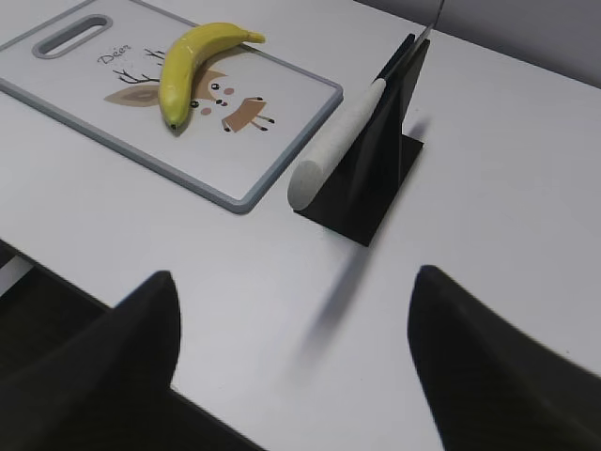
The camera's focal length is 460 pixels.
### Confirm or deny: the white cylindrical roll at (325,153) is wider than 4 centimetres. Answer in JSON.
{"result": false}

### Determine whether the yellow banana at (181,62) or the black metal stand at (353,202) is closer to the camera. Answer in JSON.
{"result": "black metal stand"}

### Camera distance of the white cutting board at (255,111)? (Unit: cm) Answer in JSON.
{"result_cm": 51.4}

